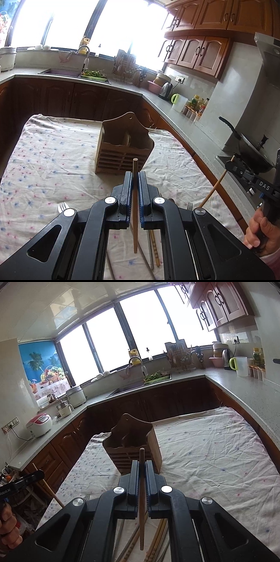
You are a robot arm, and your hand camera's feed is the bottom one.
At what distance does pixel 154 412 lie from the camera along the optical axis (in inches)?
57.57

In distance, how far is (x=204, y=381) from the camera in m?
1.156

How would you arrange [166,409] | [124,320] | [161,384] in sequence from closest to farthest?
[161,384], [166,409], [124,320]

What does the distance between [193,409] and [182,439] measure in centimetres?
96.1

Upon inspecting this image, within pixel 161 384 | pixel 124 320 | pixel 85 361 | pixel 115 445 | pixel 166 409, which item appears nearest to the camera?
pixel 115 445

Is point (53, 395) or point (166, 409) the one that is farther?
point (53, 395)

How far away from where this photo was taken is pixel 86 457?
0.596 meters

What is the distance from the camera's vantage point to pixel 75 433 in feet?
4.421

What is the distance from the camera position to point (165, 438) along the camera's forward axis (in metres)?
0.539

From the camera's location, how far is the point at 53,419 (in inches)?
59.34

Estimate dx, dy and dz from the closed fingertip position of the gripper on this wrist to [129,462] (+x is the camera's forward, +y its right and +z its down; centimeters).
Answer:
(26.3, -3.2, 7.9)

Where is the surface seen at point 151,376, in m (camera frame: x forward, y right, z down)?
(1.490, 0.132, -0.540)

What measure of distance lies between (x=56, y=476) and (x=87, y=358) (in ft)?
6.414

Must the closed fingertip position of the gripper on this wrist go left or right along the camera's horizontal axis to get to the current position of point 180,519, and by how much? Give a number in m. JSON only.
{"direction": "right", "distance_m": 0.018}

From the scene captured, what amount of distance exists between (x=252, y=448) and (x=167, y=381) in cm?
111.4

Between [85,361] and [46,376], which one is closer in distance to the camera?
[46,376]

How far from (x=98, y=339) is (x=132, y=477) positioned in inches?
94.42

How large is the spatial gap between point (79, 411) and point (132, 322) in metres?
1.555

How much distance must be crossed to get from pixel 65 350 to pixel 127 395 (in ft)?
6.018

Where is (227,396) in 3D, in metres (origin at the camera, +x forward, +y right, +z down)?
(0.677, 0.538, -0.164)

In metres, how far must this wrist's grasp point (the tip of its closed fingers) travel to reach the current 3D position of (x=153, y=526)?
0.224

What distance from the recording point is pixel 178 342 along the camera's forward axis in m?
1.410

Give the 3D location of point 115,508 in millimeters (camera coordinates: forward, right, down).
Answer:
(62, -14, 49)

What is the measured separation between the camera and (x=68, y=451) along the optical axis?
121.3cm

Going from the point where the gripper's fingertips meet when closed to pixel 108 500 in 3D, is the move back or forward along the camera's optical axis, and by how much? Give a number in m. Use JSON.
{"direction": "back", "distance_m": 0.063}

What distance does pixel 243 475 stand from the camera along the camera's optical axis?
0.821 ft
